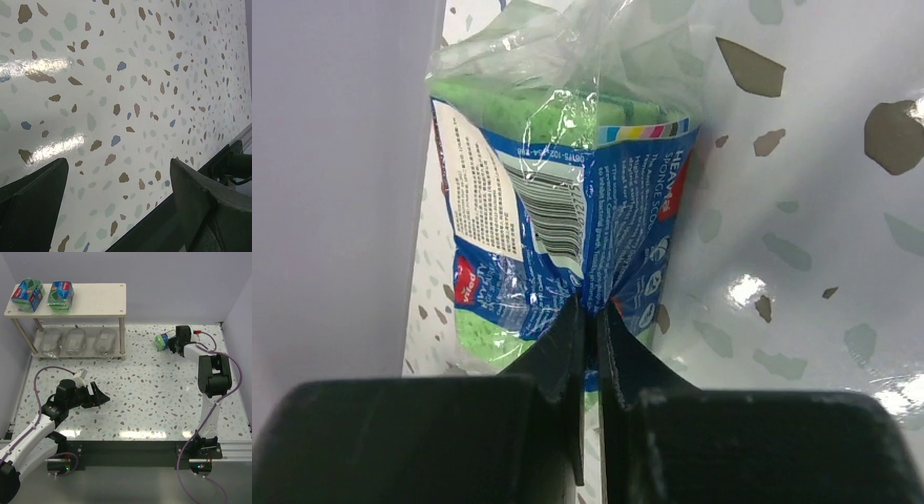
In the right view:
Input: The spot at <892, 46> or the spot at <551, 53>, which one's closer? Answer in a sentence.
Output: The spot at <892, 46> is closest.
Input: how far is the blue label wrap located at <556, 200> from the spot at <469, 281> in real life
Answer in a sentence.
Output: My estimate is 2.7 in.
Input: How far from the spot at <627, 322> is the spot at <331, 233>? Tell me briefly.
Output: 10.5 in
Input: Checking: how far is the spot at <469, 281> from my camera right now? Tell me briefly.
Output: About 6.4 in.
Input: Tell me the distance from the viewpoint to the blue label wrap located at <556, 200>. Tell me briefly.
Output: Around 4.4 in.
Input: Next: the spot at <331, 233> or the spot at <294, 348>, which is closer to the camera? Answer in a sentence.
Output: The spot at <331, 233> is nearer the lens.
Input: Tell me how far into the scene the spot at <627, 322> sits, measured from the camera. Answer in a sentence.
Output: I'd say 6.1 in.
